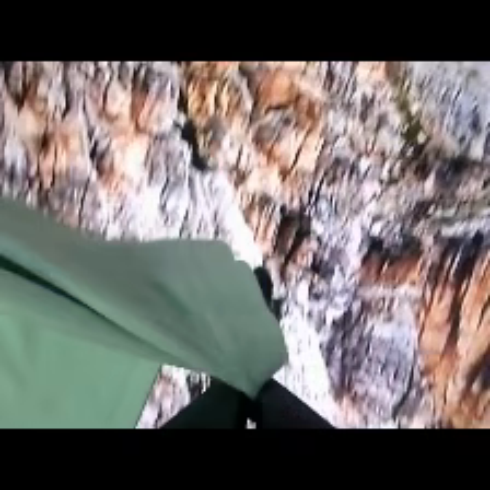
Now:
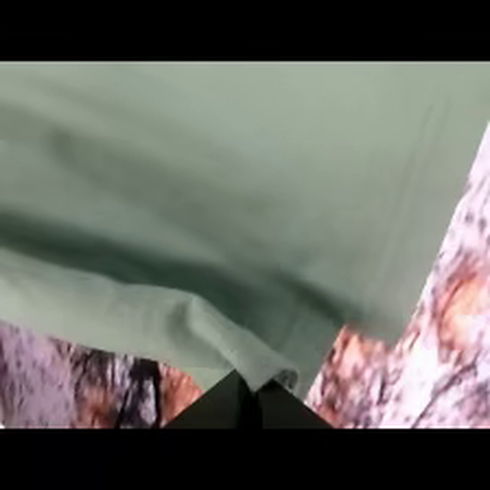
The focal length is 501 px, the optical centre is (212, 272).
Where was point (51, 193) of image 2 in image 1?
out of view
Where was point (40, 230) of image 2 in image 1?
out of view
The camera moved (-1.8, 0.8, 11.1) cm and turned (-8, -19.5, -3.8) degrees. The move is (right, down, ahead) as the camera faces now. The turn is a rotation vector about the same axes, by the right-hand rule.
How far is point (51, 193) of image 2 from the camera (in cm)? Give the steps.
Match in image 1: out of view, so can't triangulate
Depth ≈ 23.4 cm
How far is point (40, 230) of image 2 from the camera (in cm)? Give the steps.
Match in image 1: out of view, so can't triangulate
Depth ≈ 23.8 cm
